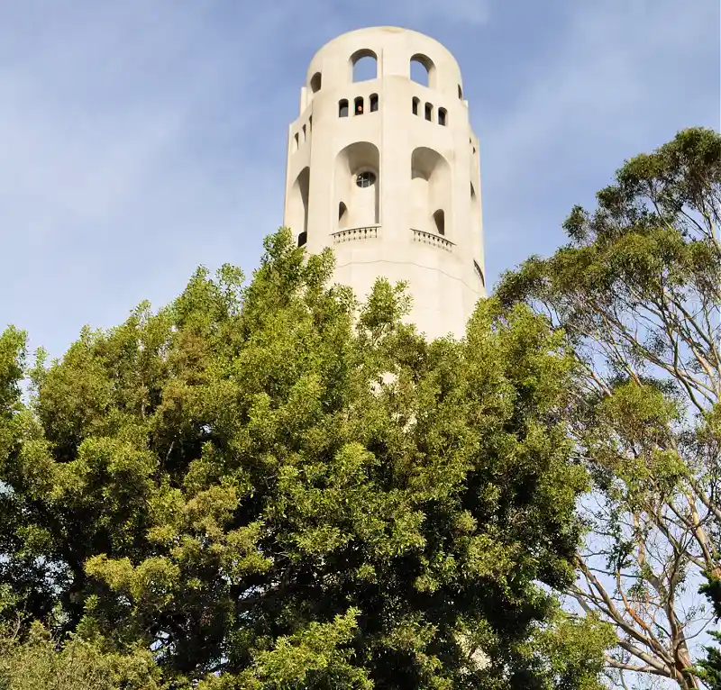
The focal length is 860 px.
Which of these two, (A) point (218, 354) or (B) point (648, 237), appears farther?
(B) point (648, 237)

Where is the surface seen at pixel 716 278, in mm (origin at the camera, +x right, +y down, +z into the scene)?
(8578, -1598, 20859)

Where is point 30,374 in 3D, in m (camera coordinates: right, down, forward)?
(-5.62, 0.50, 14.72)

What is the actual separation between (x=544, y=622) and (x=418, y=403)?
14.3 feet

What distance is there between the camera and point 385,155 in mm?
26844

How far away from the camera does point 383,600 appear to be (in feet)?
44.4

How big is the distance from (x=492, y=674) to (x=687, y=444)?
7.58 m

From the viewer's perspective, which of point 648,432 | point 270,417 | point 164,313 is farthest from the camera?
point 648,432

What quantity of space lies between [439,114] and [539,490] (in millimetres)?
18252

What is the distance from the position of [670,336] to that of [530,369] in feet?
26.6

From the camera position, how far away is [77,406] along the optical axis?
13789 millimetres

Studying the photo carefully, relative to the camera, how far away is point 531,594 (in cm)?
1381

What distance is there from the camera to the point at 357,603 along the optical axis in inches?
533

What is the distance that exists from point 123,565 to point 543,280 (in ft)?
45.5

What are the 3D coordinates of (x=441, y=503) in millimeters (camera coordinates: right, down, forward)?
(1232, 2429, 13203)

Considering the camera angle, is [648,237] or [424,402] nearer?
[424,402]

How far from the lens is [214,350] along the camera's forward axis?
14.9 metres

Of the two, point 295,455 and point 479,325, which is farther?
point 479,325

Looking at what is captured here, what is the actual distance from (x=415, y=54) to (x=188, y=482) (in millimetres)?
21157

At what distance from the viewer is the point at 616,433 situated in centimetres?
1880

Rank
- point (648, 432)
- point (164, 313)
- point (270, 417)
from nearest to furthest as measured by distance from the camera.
point (270, 417) → point (164, 313) → point (648, 432)

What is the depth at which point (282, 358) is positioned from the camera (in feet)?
43.4

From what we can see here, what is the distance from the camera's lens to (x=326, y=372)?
1373 centimetres
